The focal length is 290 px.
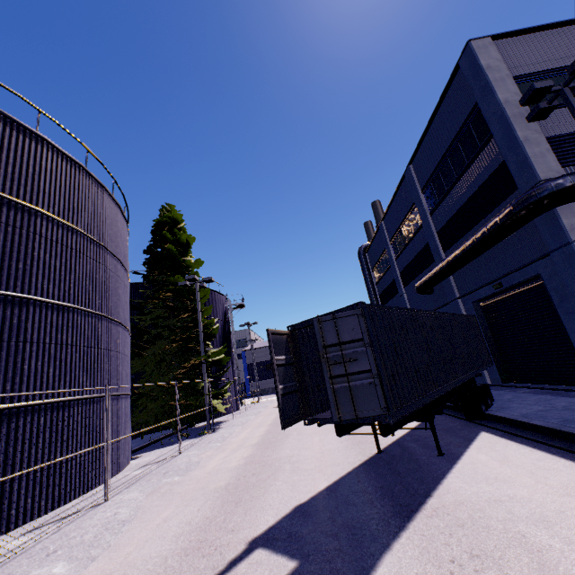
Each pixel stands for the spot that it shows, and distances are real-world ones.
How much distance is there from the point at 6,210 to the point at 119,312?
560 cm

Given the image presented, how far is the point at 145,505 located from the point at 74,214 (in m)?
10.3

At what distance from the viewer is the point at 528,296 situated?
12836 millimetres

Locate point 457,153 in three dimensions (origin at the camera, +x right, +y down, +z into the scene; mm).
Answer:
(9160, -7227, 15469)

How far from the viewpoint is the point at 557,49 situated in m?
12.6

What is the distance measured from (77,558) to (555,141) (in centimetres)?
1893

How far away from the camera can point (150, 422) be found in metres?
17.0

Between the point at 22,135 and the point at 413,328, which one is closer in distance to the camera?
the point at 413,328

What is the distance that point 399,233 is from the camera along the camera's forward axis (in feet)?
82.3

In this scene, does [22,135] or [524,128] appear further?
[524,128]

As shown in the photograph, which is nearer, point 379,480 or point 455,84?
point 379,480

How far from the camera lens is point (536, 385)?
1294 cm

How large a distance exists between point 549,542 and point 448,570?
1.39 meters

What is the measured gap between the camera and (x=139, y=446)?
15.8 metres

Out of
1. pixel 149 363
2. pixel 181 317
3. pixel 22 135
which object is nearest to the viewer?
pixel 22 135

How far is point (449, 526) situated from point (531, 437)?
4.61m

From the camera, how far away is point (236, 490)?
7.45 meters

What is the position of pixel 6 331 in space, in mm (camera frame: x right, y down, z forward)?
(-7858, 1220, 8047)

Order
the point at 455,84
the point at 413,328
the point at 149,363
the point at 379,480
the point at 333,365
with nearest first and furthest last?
1. the point at 333,365
2. the point at 379,480
3. the point at 413,328
4. the point at 455,84
5. the point at 149,363

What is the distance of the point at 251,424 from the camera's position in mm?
18688

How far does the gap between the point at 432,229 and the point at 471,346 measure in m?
9.75

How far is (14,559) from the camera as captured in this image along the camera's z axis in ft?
18.3

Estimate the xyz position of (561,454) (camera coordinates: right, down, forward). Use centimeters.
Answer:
(580, 352, 607)
